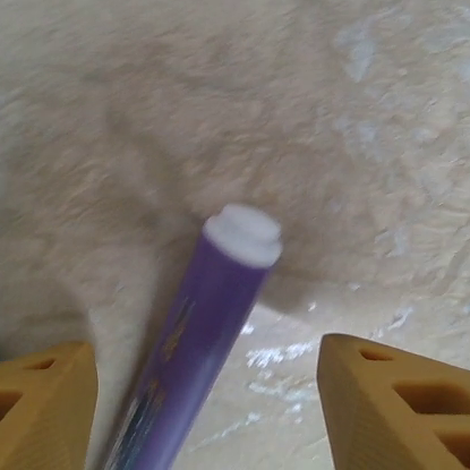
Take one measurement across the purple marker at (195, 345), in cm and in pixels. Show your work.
Actual size ~ 1.4 cm
Endpoints: (161, 331), (226, 359)
Size in the image = sqrt((226 - 161)**2 + (359 - 331)**2) = 71 px
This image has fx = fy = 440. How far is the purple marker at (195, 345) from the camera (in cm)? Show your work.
Distance from the camera = focal length * actual size / size in the image = 440 * 1.4 / 71 = 8.7 cm
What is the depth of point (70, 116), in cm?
7.8
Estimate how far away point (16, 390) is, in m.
0.071
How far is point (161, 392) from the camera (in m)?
0.090
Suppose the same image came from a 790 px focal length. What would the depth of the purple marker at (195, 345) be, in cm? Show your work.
Distance from the camera = focal length * actual size / size in the image = 790 * 1.4 / 71 = 15.6 cm
